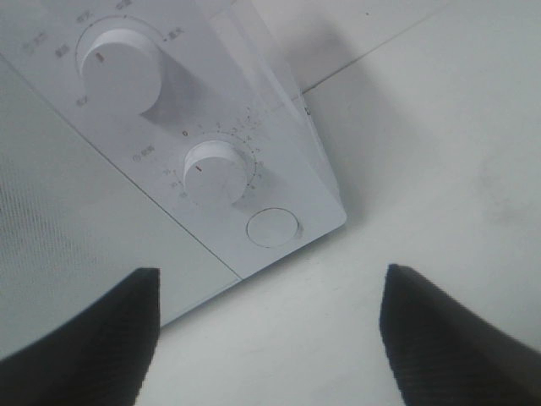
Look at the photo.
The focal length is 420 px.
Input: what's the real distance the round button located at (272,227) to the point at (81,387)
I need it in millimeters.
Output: 216 mm
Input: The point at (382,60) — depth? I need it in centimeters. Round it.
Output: 45 cm
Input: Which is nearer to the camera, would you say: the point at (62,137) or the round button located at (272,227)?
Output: the point at (62,137)
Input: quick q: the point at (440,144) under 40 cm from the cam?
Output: yes
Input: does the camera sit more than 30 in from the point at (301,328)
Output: no
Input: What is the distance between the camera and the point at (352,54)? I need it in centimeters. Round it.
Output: 50 cm
